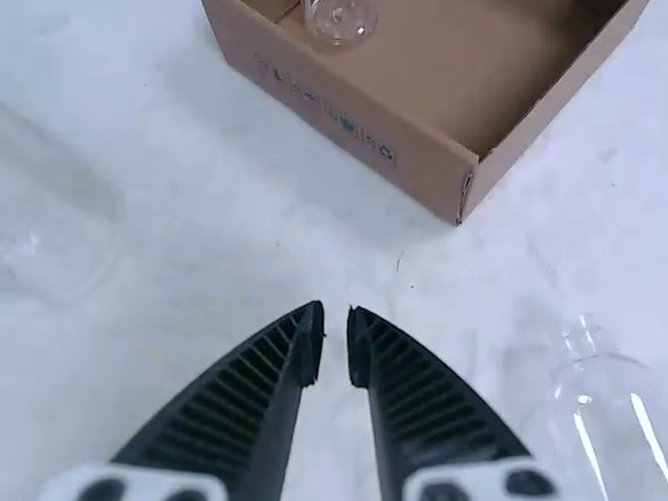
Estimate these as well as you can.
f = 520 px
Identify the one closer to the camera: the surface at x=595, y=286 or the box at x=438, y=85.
The surface at x=595, y=286
